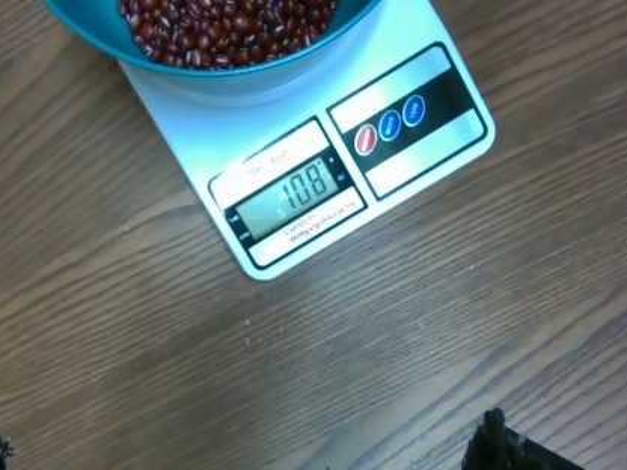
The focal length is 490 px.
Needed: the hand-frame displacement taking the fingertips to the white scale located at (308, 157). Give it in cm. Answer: 3.5 cm right, 1.3 cm up, 18.6 cm forward
